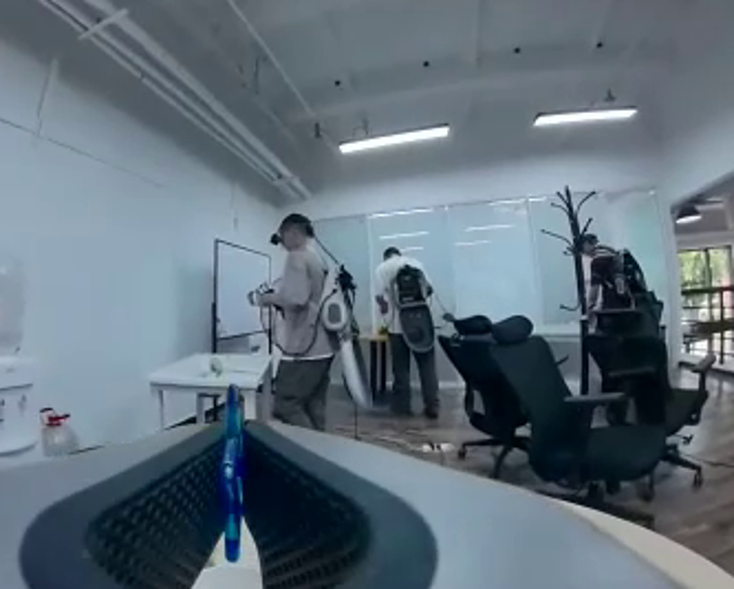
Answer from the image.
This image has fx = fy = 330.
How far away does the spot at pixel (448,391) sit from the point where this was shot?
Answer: 432.9 cm
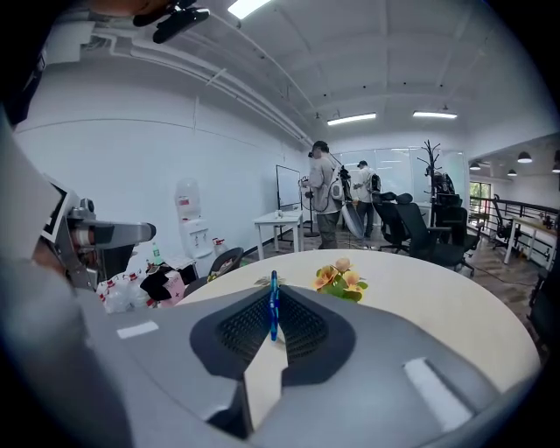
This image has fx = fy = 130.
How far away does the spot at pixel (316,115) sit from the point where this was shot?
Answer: 246.5 cm
